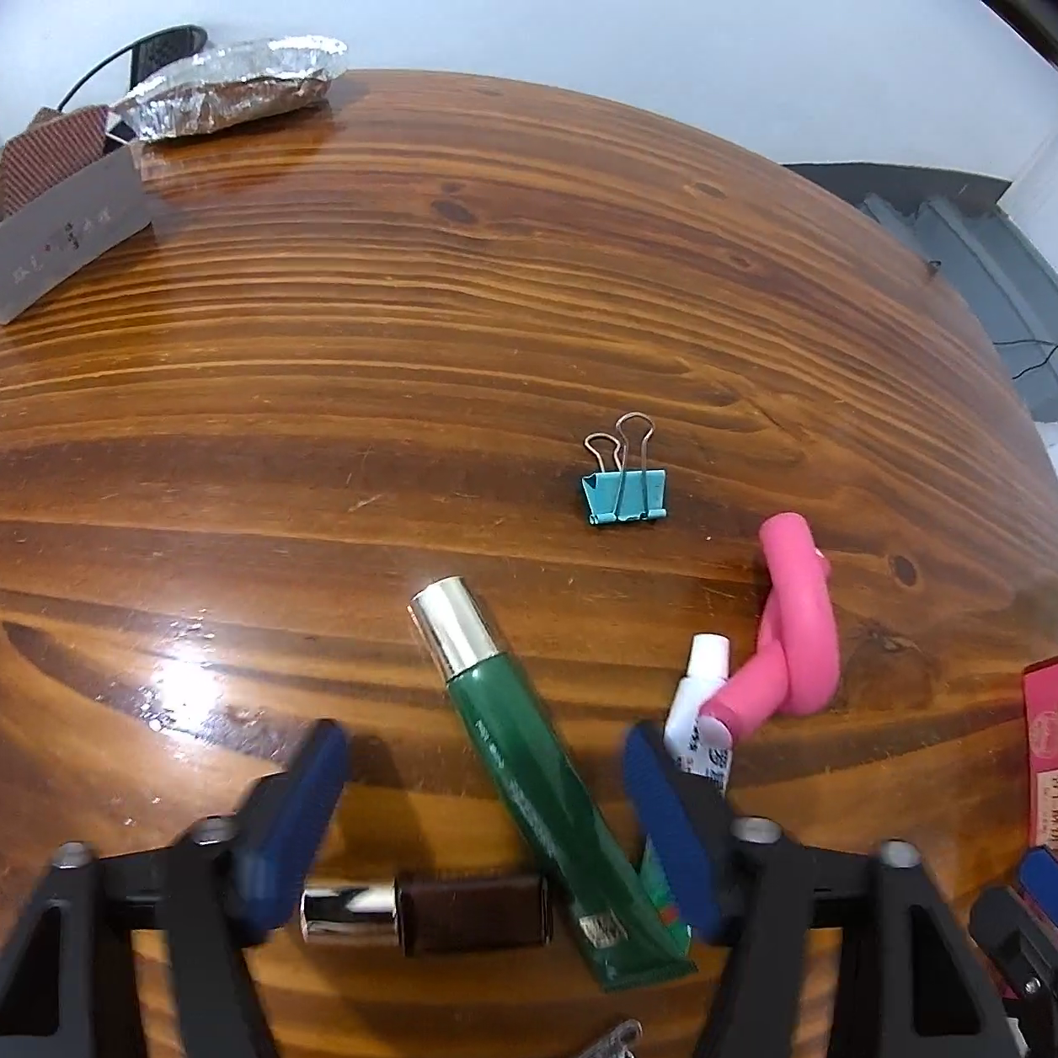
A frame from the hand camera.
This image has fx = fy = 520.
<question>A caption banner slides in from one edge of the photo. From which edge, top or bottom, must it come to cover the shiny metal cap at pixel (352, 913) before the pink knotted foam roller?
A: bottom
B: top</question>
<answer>A</answer>
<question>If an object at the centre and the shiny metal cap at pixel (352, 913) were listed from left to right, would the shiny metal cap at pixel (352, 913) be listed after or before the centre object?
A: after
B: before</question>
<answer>B</answer>
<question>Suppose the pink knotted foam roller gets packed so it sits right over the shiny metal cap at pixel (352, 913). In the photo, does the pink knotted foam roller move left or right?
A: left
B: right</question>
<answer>A</answer>
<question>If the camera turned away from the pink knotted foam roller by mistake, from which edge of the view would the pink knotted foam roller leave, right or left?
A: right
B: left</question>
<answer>A</answer>
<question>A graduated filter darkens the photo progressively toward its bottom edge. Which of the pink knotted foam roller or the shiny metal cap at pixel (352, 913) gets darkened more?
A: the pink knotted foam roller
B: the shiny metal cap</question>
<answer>B</answer>
